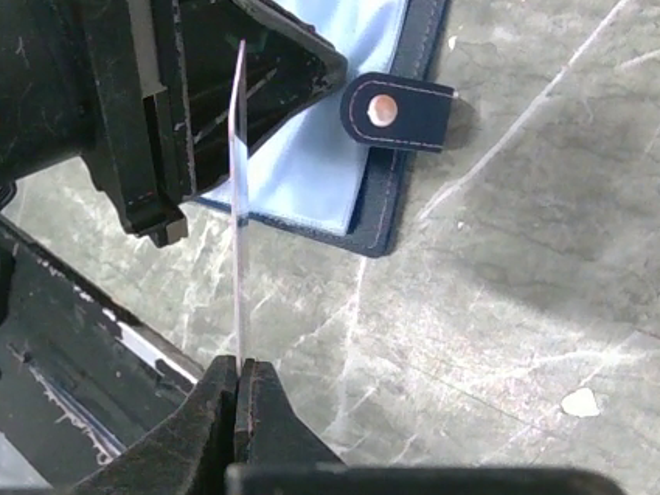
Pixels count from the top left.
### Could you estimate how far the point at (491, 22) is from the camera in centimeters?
23.0cm

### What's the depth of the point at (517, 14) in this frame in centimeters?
22.5cm

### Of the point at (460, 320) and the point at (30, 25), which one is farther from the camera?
The point at (460, 320)

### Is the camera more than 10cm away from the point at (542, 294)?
Yes

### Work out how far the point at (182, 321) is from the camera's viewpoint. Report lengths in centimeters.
31.2cm

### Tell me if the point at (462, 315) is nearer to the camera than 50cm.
Yes

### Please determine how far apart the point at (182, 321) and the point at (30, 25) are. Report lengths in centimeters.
18.4cm

